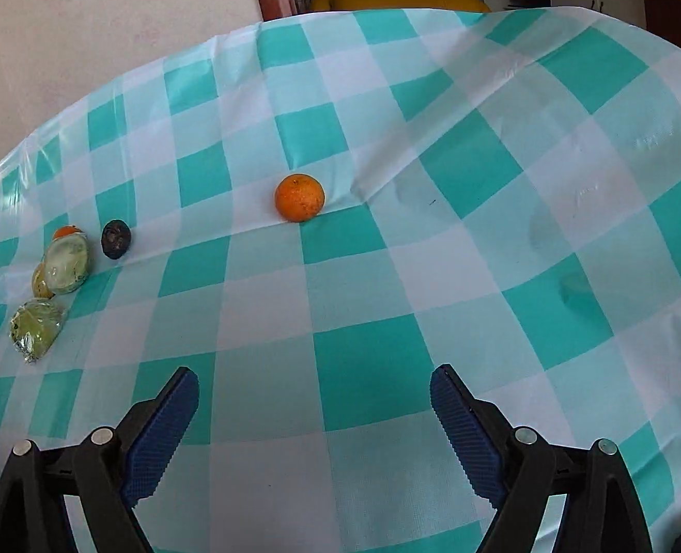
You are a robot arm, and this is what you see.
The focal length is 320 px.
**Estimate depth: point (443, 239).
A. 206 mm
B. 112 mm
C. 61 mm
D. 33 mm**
A

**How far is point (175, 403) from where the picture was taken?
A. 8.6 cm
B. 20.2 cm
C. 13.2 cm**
A

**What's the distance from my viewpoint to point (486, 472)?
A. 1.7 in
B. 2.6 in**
B

